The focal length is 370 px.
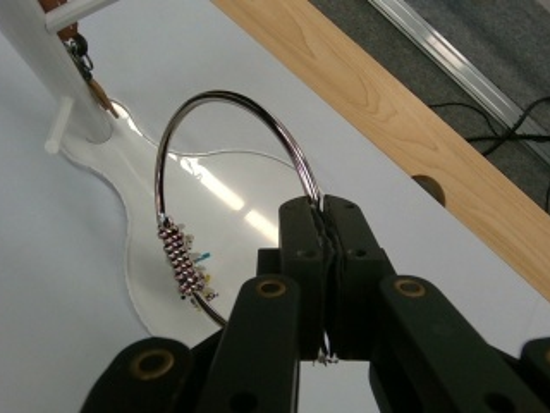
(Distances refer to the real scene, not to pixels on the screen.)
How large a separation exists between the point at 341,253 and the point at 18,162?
0.293 m

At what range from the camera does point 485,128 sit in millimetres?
1133

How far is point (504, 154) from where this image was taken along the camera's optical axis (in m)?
1.119

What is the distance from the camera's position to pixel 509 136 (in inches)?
44.44

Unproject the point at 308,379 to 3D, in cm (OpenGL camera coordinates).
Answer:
(2.7, -13.6, -29.3)

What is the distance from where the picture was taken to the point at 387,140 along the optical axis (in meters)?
0.369

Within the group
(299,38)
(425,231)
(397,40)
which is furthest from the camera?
(397,40)

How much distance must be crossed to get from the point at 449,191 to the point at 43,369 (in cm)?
37.5

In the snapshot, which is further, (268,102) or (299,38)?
(299,38)

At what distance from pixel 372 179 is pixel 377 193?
13mm

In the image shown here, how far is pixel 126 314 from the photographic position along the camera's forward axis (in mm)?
279

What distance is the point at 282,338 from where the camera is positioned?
5.8cm

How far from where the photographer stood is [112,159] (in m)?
0.287

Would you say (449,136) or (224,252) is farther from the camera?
(449,136)

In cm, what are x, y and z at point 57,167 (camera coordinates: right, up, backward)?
(-16.7, 3.0, -28.9)

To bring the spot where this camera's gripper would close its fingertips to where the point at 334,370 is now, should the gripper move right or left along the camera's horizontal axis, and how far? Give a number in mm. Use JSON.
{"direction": "right", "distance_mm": 36}

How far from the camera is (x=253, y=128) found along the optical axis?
1.059 feet

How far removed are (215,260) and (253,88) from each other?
154 mm

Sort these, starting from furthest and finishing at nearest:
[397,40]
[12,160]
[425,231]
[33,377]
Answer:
[397,40], [425,231], [12,160], [33,377]

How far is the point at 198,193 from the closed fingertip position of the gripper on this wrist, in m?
0.196

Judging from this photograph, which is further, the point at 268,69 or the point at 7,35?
the point at 268,69

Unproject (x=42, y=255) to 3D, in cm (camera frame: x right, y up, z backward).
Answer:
(-17.0, -3.6, -27.6)

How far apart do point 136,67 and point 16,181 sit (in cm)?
12.9

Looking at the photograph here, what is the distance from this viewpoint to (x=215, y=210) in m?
0.293

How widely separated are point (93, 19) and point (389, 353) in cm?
35.5

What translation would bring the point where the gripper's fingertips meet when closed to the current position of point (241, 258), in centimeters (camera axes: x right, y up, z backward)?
(-3.7, -3.4, -17.7)

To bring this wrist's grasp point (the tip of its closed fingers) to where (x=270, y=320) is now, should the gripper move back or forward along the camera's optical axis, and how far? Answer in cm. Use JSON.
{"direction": "back", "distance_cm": 4.9}
